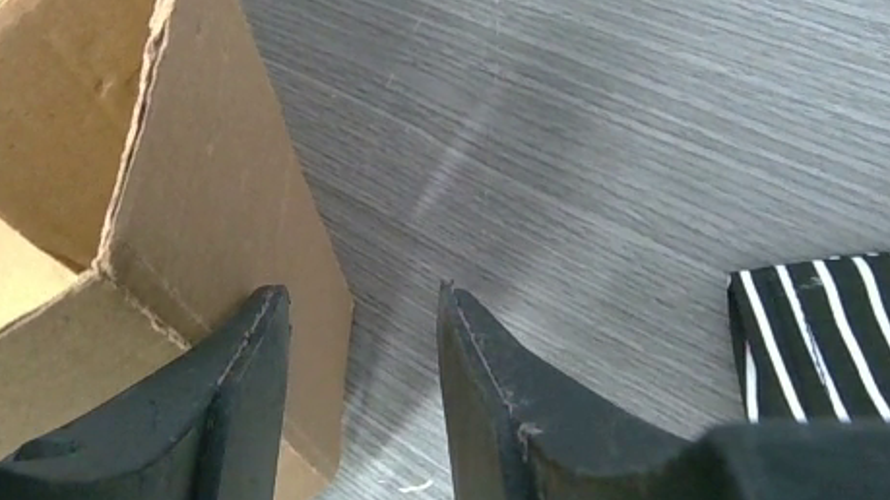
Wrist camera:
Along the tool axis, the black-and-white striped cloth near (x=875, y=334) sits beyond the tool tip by 2.0 cm.
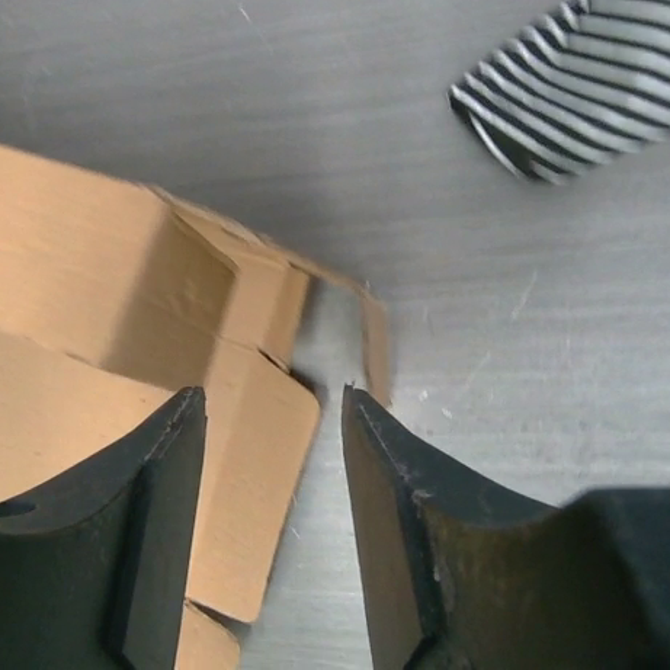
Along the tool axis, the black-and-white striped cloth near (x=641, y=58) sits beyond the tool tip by 19.1 cm.
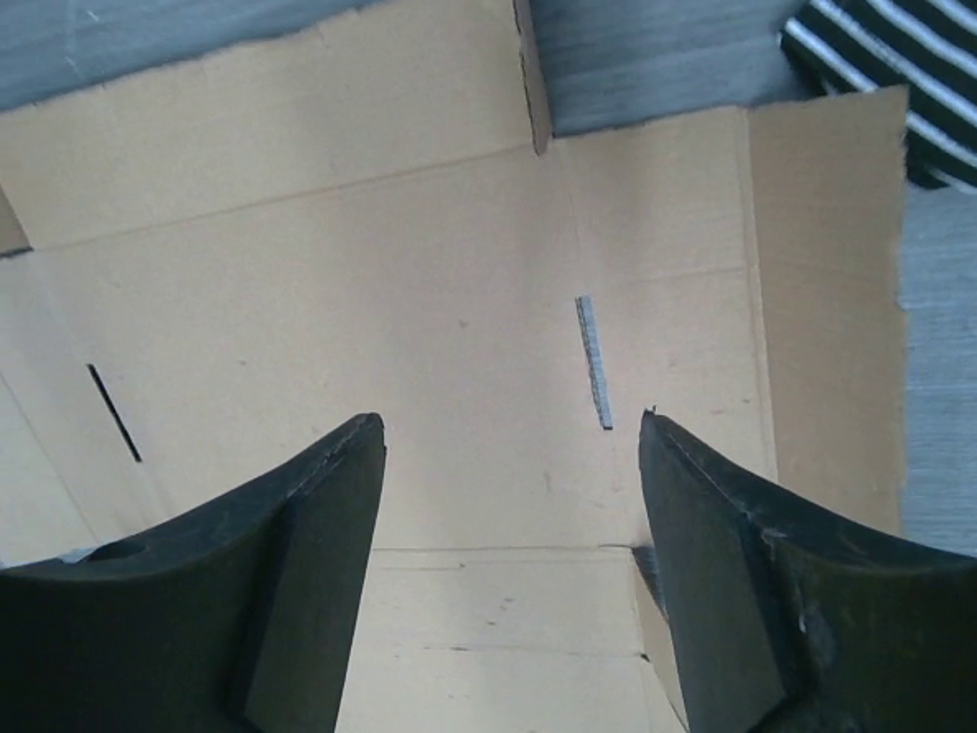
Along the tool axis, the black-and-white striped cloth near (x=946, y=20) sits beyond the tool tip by 10.8 cm.
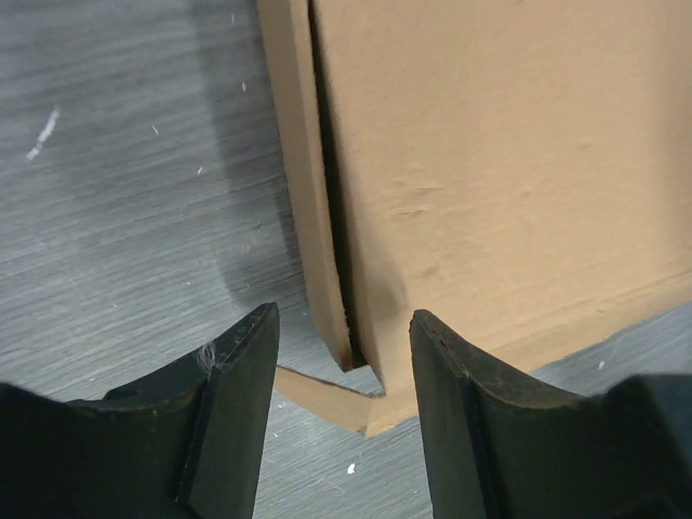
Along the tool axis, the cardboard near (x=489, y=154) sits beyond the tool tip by 5.6 cm.
